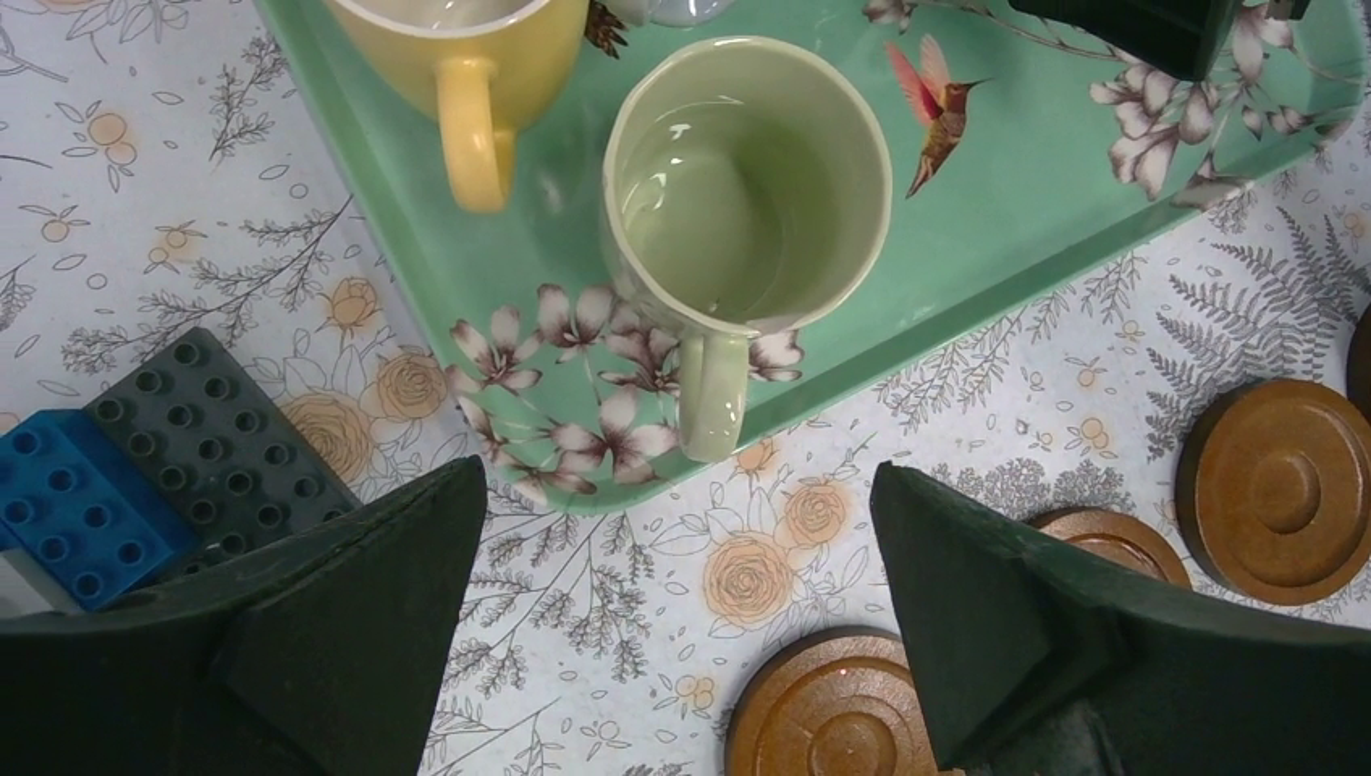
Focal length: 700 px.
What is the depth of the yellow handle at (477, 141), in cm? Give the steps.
True size ≈ 4.1 cm
Opposite edges: (465, 58), (489, 213)
Apparent size = √((489 − 465)² + (213 − 58)²) = 157 px
Depth = focal length × true size / apparent size = 700 × 4.1 / 157 = 18.3 cm
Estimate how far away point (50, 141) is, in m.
0.255
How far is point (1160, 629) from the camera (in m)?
0.063
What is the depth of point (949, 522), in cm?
10.9
